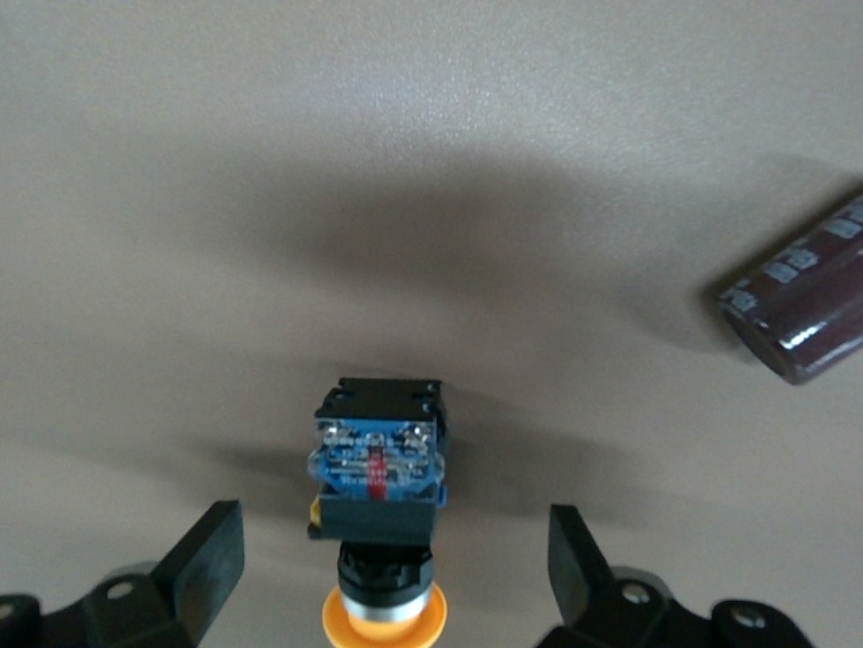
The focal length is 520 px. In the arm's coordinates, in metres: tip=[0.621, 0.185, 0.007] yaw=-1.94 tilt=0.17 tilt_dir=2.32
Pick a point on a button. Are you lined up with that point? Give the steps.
Button: pixel (378, 520)
Going straight down, the gripper lands at: (400, 516)
Error right in the picture ~ -0.003 m
Error up in the picture ~ 0.012 m
Picture right, in the arm's axes = (cos(yaw), sin(yaw)) = (cos(-1.94), sin(-1.94)) = (-0.361, -0.933)
Picture up, in the arm's axes = (-sin(yaw), cos(yaw)) = (0.933, -0.361)
Move = error right * picture right + error up * picture up = -0.003 * (-0.361, -0.933) + 0.012 * (0.933, -0.361) = (0.012, -0.002) m
Target = tip + move = (0.621, 0.185) + (0.012, -0.002) = (0.633, 0.183) m
Length of the move = sqrt(0.012**2 + (-0.002)**2) = 0.012 m
Lined up (within 0.02 m)? 0.012 < 0.02, so yes
